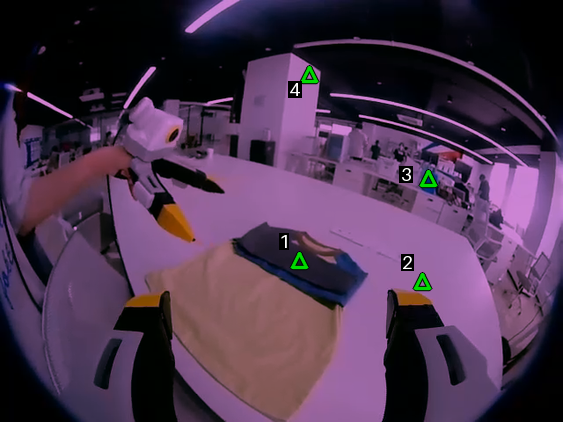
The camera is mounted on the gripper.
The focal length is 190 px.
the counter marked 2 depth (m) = 0.385
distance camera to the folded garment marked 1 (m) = 0.446
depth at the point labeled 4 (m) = 2.726
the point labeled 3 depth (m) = 1.796
